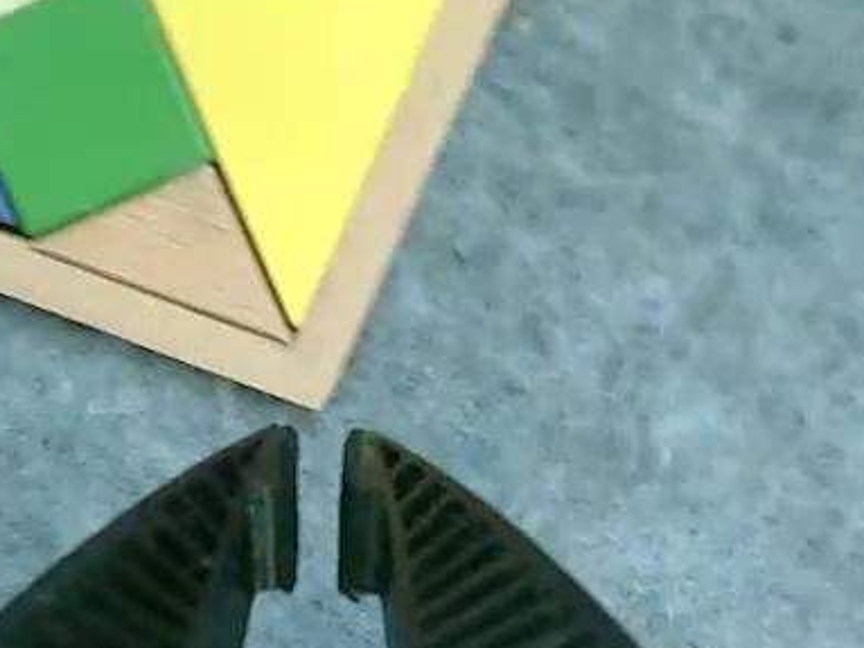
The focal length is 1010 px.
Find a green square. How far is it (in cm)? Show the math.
Location: (71, 84)
Edge pixels: (35, 3), (123, 196)
Span in pixels = sqrt((123 - 35)^2 + (196 - 3)^2) = 212 px
Real span: about 3.4 cm
Distance from the camera = focal length * real span / span in pixels = 1010 * 3.4 / 212 = 16.2 cm
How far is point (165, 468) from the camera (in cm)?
19.3
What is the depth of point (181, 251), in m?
0.175
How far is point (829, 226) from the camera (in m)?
0.179
